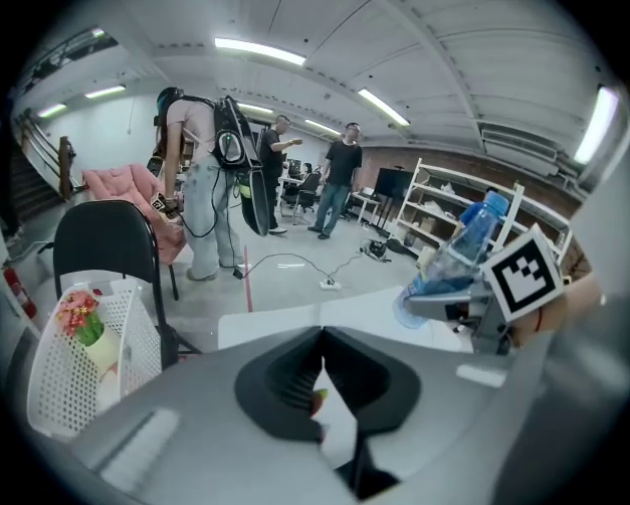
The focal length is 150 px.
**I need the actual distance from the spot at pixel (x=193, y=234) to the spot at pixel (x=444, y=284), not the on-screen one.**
120.2 cm

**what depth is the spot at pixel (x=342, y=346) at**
8.0 cm

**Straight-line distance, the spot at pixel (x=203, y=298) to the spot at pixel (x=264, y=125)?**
623.1 cm

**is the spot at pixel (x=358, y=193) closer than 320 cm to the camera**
no

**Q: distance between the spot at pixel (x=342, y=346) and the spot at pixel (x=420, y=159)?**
379.7 cm

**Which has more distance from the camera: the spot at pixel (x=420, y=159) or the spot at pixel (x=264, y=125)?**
the spot at pixel (x=264, y=125)

